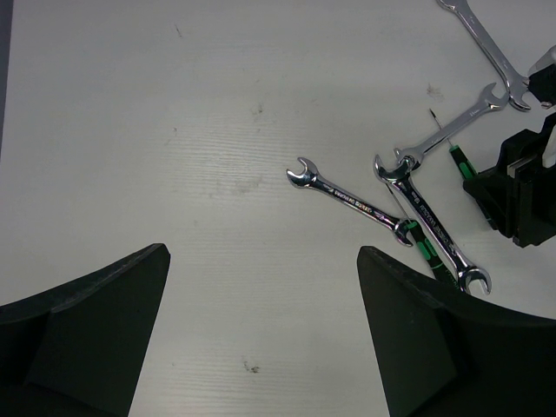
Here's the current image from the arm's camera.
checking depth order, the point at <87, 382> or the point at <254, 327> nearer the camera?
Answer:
The point at <87, 382>
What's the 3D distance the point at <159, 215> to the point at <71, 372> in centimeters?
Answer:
Approximately 29.5cm
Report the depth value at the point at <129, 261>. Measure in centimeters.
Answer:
Approximately 11.8cm
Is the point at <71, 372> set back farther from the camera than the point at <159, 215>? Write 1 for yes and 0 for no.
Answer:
0
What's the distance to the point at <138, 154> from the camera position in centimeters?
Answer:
Approximately 37.0cm
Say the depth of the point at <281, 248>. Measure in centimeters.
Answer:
Approximately 35.8cm
